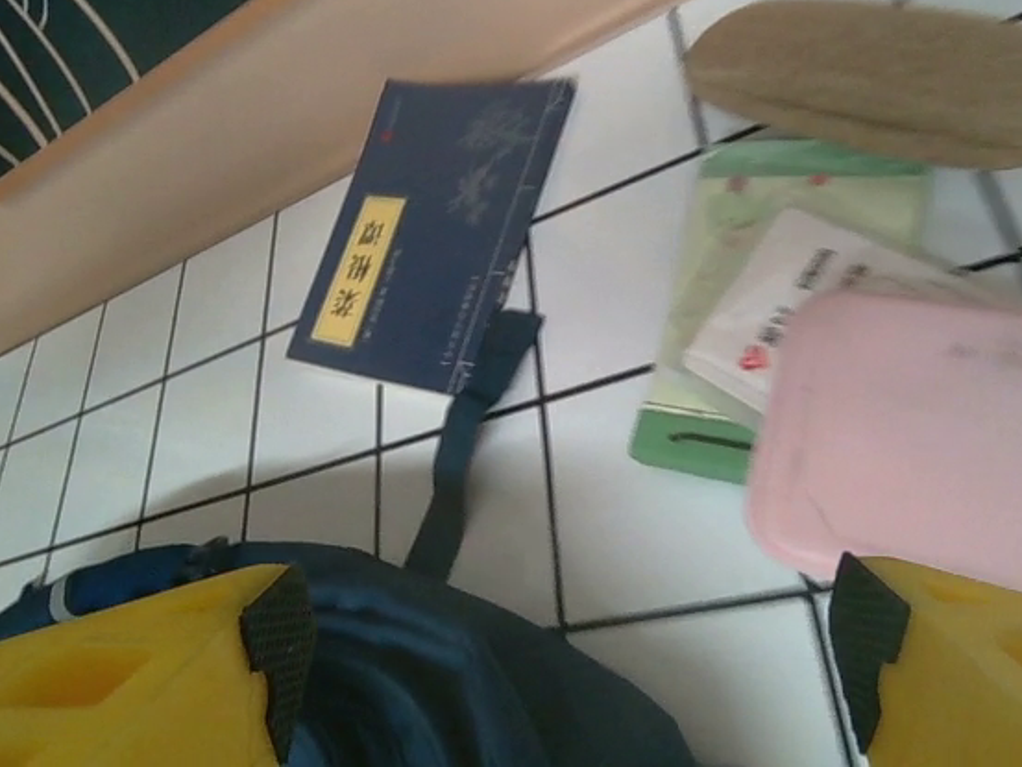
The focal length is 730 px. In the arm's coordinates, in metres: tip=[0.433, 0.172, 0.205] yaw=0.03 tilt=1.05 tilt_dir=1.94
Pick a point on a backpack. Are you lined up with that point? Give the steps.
Backpack: pixel (429, 675)
Going straight down, the gripper lands at: (863, 670)
Gap right in the picture ≈ -0.117 m
Gap up in the picture ≈ 0.001 m
Picture right, in the arm's axes = (cos(yaw), sin(yaw)) = (cos(0.03), sin(0.03)) = (1.000, 0.030)
Picture up, in the arm's axes = (-sin(yaw), cos(yaw)) = (-0.030, 1.000)
Move = gap right × picture right + gap up × picture up = -0.117 × (1.000, 0.030) + 0.001 × (-0.030, 1.000) = (-0.117, -0.003) m
Target = tip + move = (0.433, 0.172) + (-0.117, -0.003) = (0.316, 0.169) m
Distance to move = √((-0.117)² + (-0.003)²) = 0.117 m
Lined up (within 0.02 m)? 0.117 ≥ 0.02, so no
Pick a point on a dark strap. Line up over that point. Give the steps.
Dark strap: pixel (511, 333)
Going straight down, the gripper lands at: (863, 670)
Gap right in the picture ≈ -0.131 m
Gap up in the picture ≈ 0.157 m
Picture right, in the arm's axes = (cos(yaw), sin(yaw)) = (cos(0.03), sin(0.03)) = (1.000, 0.030)
Picture up, in the arm's axes = (-sin(yaw), cos(yaw)) = (-0.030, 1.000)
Move = gap right × picture right + gap up × picture up = -0.131 × (1.000, 0.030) + 0.157 × (-0.030, 1.000) = (-0.136, 0.153) m
Target = tip + move = (0.433, 0.172) + (-0.136, 0.153) = (0.297, 0.325) m
Distance to move = √((-0.136)² + 0.153²) = 0.205 m
Lined up already (within 0.02 m)? 0.205 ≥ 0.02, so no
